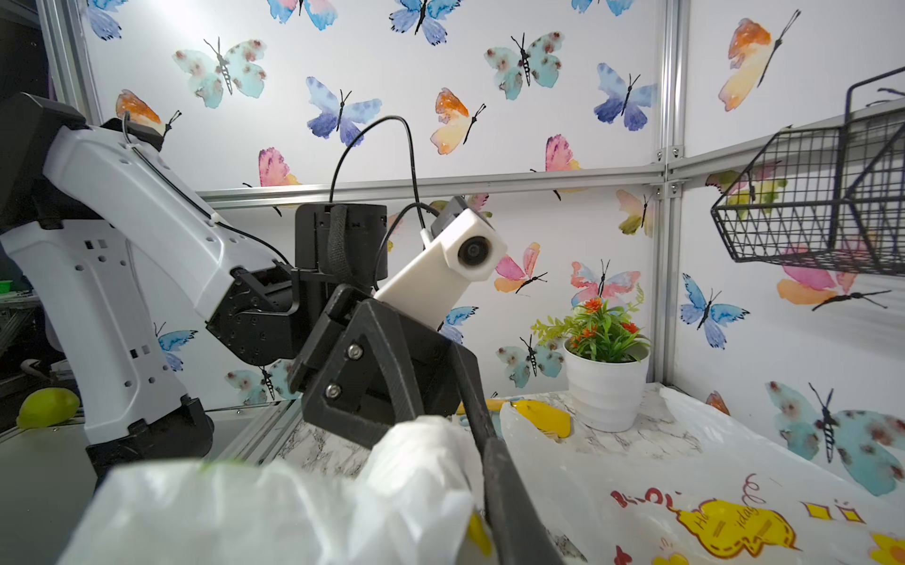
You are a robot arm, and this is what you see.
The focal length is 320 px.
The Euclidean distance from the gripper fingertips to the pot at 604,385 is 448 mm.
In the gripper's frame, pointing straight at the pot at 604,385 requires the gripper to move down.
